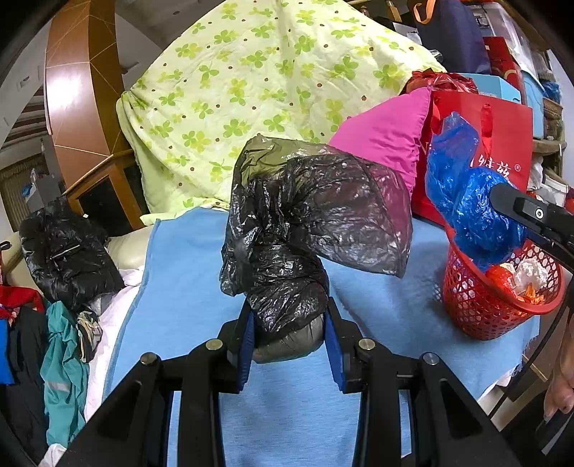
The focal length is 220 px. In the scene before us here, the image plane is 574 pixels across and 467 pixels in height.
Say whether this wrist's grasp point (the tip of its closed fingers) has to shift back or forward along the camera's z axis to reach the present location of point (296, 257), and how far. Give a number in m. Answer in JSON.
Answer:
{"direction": "back", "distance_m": 0.030}

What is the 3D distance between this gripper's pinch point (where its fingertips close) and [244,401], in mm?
241

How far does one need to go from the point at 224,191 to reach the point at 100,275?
0.62m

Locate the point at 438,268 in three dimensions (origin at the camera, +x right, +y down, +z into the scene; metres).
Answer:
(0.312, 0.048, 0.364)

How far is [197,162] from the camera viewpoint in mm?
914

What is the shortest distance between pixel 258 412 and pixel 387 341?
0.22m

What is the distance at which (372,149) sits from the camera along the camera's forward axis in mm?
438

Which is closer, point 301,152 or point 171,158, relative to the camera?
point 301,152

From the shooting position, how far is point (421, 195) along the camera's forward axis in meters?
0.47

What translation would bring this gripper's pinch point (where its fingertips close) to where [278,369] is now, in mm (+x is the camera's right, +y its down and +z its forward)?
(-9, 156, 165)

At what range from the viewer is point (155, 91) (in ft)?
2.62

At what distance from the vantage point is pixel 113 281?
59.0cm

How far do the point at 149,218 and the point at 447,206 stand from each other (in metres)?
1.03

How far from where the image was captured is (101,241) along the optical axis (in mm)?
723

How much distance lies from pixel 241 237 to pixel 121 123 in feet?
4.28

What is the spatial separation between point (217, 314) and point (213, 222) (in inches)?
15.69

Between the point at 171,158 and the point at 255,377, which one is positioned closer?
the point at 255,377

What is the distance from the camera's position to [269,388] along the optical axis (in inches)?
10.64

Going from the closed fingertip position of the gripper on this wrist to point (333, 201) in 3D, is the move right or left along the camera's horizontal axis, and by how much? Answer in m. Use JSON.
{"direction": "right", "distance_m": 0.021}

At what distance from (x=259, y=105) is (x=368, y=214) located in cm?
109.8

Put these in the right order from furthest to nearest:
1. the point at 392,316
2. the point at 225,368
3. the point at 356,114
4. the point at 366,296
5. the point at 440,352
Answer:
1. the point at 356,114
2. the point at 366,296
3. the point at 392,316
4. the point at 440,352
5. the point at 225,368

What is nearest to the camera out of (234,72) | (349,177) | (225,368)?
(225,368)

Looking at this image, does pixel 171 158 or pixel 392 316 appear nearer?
pixel 392 316

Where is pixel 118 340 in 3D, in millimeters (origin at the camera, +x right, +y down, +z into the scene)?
(-409, 236, 386)

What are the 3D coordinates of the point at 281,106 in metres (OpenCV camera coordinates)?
(-0.017, -0.689, 0.940)

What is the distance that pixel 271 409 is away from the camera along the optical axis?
241 millimetres

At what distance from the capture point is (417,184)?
472 millimetres
